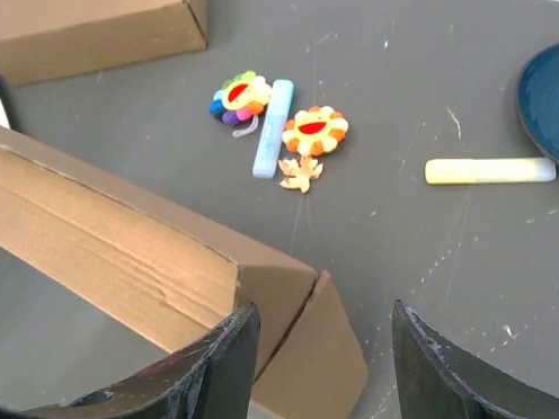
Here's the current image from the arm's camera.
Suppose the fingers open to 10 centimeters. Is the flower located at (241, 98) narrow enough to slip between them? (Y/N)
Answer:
Y
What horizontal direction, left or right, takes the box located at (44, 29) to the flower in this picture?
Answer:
Right
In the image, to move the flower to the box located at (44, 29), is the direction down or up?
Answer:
Up
